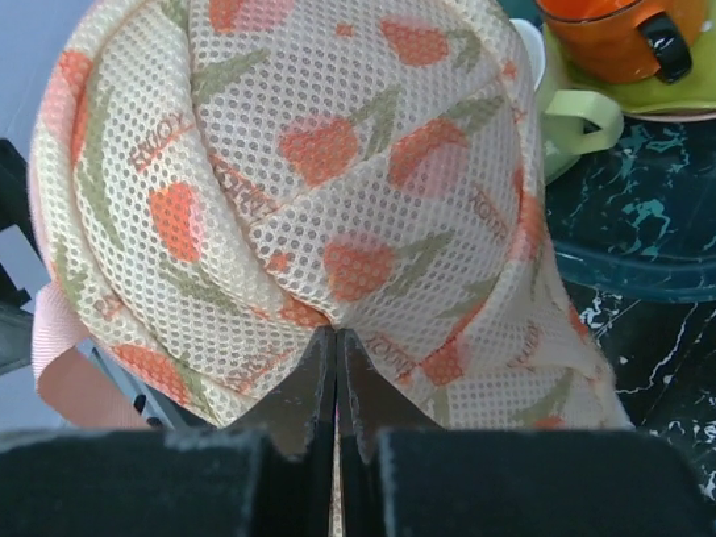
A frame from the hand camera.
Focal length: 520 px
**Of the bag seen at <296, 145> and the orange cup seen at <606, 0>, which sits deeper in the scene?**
orange cup

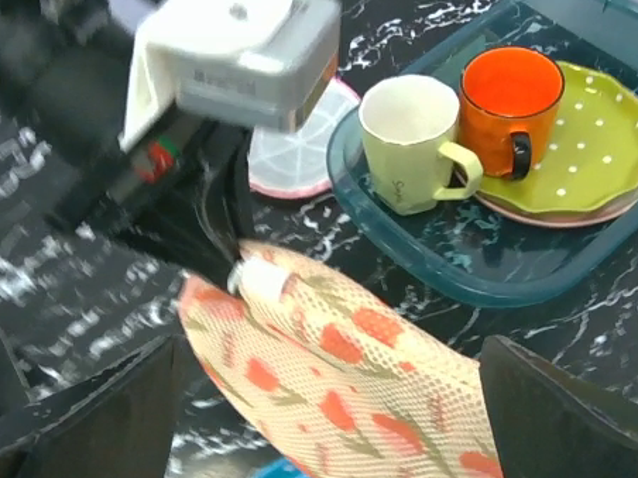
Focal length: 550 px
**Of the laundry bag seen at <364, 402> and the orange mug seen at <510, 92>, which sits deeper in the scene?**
orange mug

